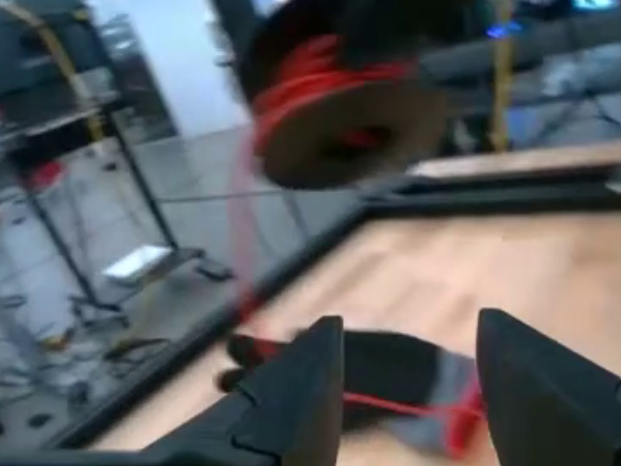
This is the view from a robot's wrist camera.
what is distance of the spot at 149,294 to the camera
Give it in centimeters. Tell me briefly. The estimated depth of the spot at 149,294 from the camera is 298.9cm.
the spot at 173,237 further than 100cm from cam Yes.
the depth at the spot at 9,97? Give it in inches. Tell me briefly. In this image, the depth of the spot at 9,97 is roughly 97.2in.
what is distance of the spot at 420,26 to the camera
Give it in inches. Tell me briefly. In camera coordinates, the spot at 420,26 has a depth of 6.4in.
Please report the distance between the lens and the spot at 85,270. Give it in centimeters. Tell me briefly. The estimated depth of the spot at 85,270 from the camera is 301.6cm.
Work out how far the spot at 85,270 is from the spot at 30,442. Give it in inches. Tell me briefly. Taking depth into account, the spot at 85,270 and the spot at 30,442 are 43.2in apart.
